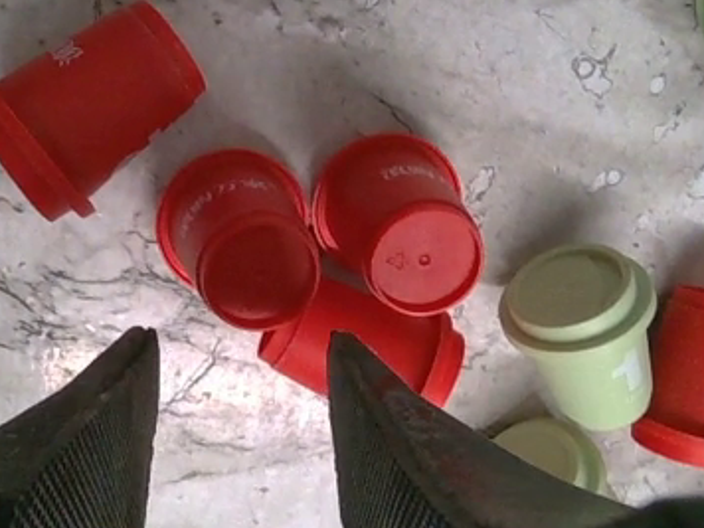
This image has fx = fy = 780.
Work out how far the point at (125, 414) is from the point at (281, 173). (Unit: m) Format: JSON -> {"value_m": 0.090}
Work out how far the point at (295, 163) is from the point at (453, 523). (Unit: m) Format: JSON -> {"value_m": 0.136}
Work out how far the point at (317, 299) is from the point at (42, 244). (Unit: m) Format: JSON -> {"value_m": 0.068}
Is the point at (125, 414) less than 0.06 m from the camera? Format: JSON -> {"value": false}
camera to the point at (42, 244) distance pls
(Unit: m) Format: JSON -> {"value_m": 0.181}
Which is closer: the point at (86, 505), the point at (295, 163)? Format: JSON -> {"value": "point at (86, 505)"}
